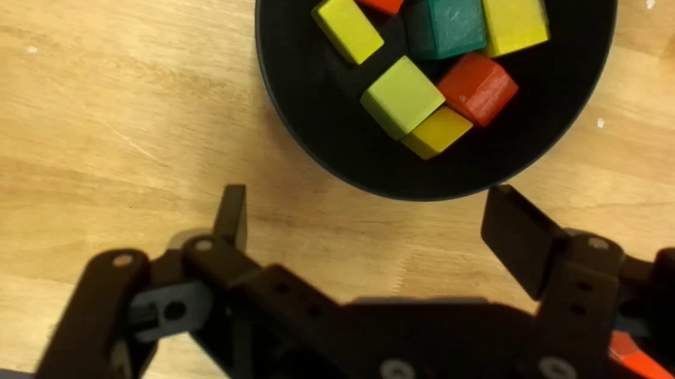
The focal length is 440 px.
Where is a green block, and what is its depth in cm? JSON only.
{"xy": [454, 17], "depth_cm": 22.7}
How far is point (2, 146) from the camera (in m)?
0.268
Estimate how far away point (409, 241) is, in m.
0.299
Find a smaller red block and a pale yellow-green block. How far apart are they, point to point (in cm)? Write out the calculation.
Smaller red block: pixel (477, 88), depth: about 23.5 cm
Pale yellow-green block: pixel (403, 98), depth: about 24.3 cm
Difference in the image plane: about 3.7 cm
Depth difference = 24.3 - 23.5 = 0.8 cm
Total distance = sqrt(difference in the image plane^2 + depth difference^2) = sqrt(3.7^2 + 0.8^2) = 3.8 cm
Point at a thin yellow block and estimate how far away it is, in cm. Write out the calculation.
Position in the image: (348, 26)
Edge pixels: (330, 40), (364, 14)
Apparent size = sqrt((364 - 330)^2 + (40 - 14)^2) = 43 px
Physical size: about 2.2 cm
Distance = focal length * physical size / apparent size = 440 * 2.2 / 43 = 22.5 cm
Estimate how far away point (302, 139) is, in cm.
20.9
